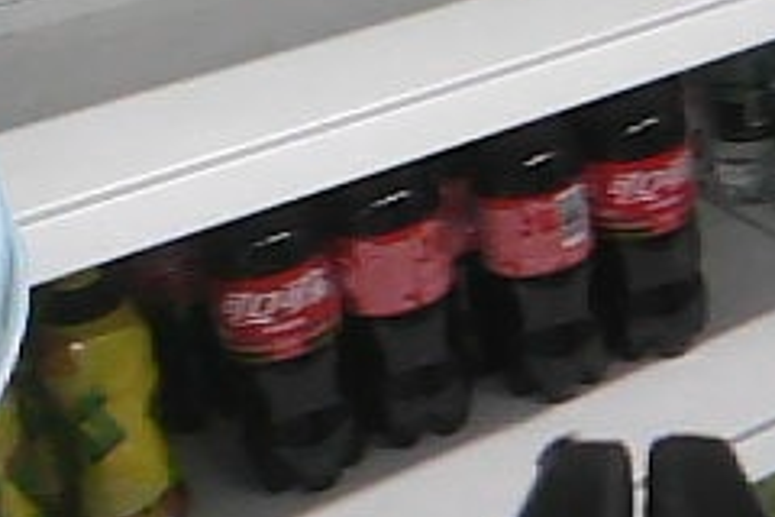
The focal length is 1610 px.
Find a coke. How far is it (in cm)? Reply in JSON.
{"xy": [637, 134], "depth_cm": 105.7}
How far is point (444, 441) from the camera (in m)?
1.069
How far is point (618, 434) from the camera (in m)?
1.057
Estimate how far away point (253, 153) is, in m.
0.799
